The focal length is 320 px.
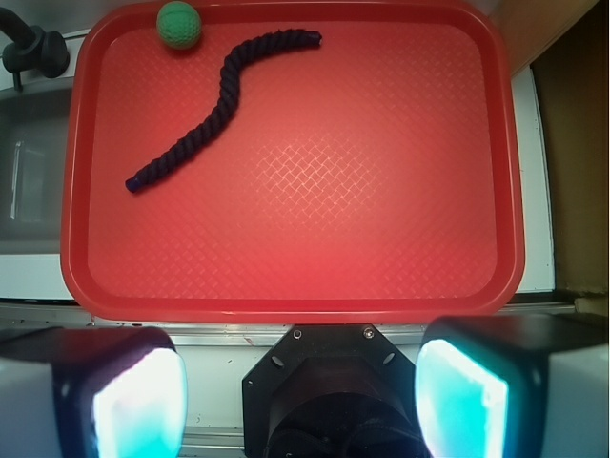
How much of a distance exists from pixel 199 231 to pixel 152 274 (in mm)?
60

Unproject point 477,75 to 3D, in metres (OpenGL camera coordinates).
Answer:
(0.187, 0.157, -0.299)

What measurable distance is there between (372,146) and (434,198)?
7.6 cm

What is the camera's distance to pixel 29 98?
32.5 cm

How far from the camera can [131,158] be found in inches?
11.62

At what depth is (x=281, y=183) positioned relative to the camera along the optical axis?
0.293 m

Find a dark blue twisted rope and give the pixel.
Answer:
[227, 104]

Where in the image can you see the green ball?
(179,24)

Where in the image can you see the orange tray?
(496,191)

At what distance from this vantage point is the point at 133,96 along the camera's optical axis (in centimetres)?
29.6

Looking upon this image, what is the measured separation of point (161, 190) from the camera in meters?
0.294

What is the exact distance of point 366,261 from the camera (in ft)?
0.938

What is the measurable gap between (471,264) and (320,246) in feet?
0.463

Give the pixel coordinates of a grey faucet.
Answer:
(29, 48)

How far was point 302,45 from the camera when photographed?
0.979ft

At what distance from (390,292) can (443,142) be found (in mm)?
151

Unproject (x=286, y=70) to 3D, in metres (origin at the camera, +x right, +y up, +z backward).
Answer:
(-0.003, 0.158, -0.299)

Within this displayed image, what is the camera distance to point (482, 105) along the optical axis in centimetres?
29.6
